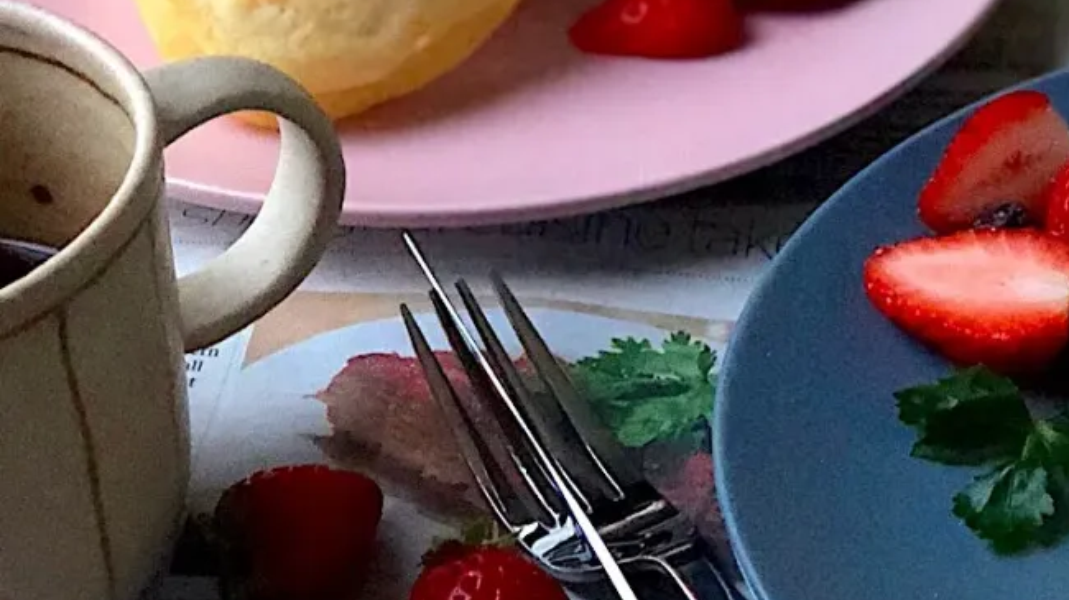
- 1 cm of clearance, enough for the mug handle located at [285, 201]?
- No
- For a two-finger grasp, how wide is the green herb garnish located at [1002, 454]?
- ~3.1 cm
